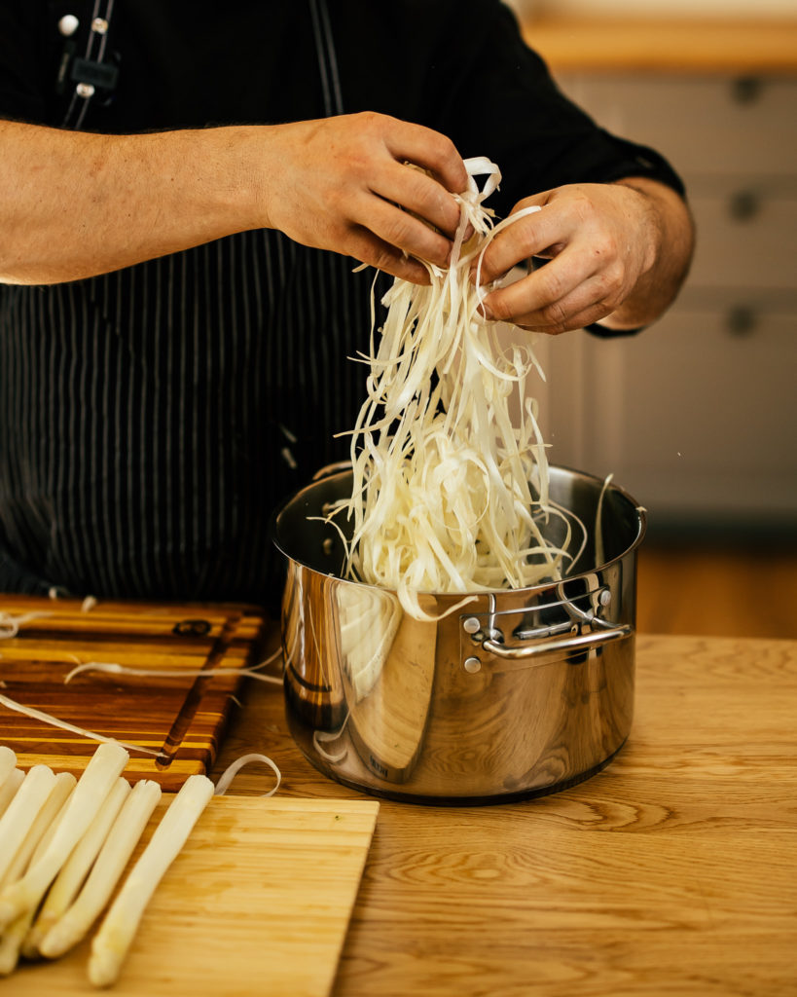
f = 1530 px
> For this image, determine the depth of the white asparagus spear at [147, 879].
89.1 centimetres.
> What would you say the width of the stainless steel pot is?
22.8 centimetres.
> Estimate the real-world distance between the white asparagus spear at [147, 879] and the stainless steel pot at [462, 662].
23.0 centimetres.
> Determine the physical width of the white asparagus spear at [147, 879].
1.7 centimetres.
> How far away does the stainless steel pot sit from the point where this was shot?
94.9 centimetres.
